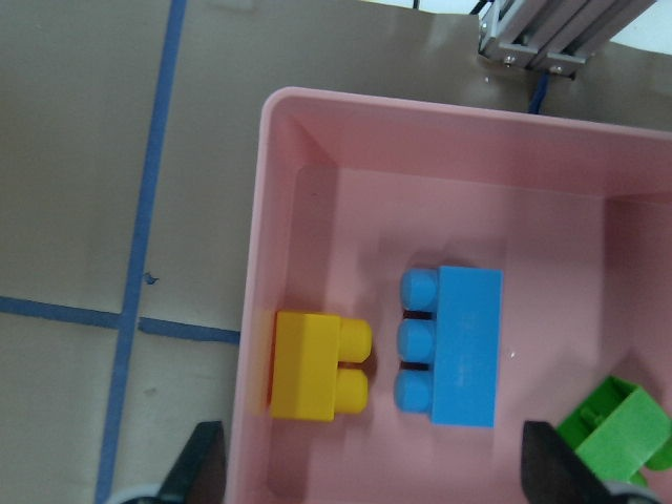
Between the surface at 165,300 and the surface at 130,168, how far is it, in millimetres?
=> 91 mm
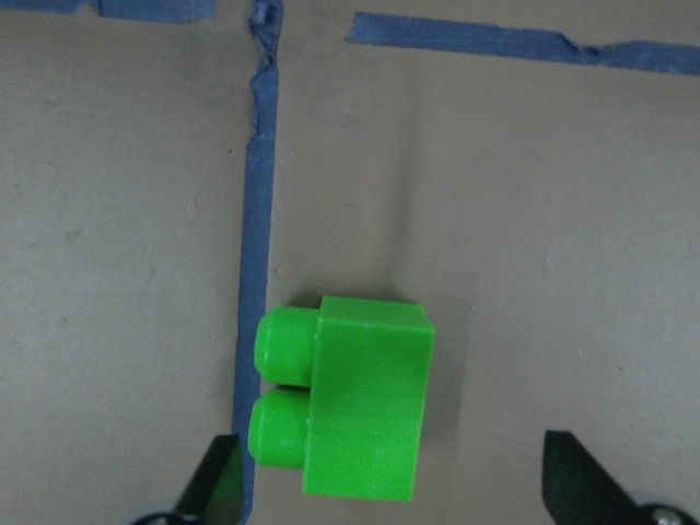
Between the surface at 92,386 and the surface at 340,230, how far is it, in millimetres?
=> 115 mm
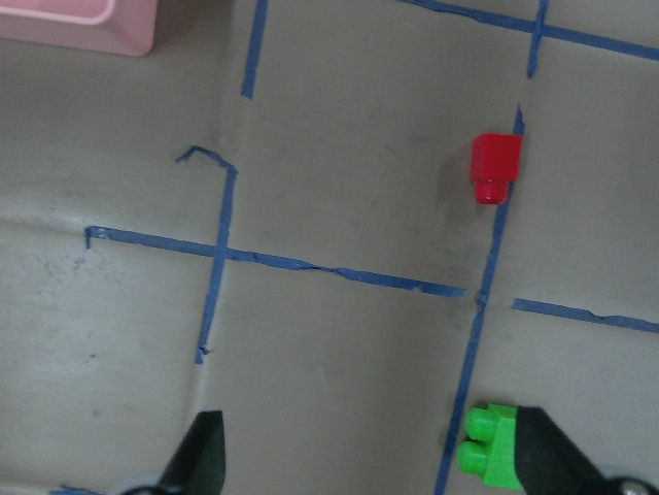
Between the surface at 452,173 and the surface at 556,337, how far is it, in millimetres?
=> 179 mm
